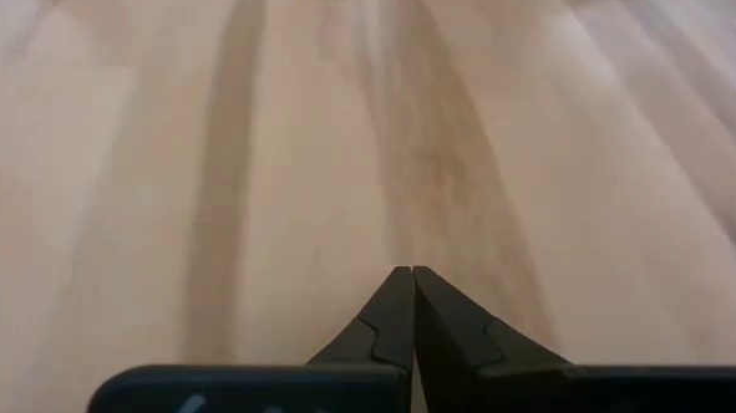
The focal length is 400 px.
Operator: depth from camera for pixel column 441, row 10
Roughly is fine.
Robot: It's about 21 cm away.
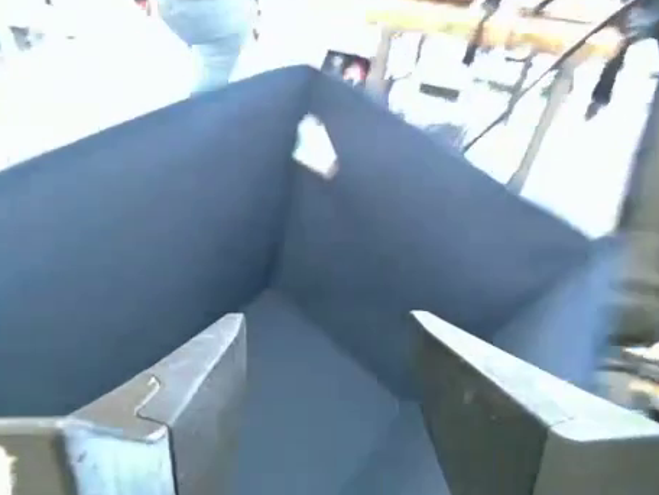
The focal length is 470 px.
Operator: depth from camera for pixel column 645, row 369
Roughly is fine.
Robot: It's about 48 cm away.
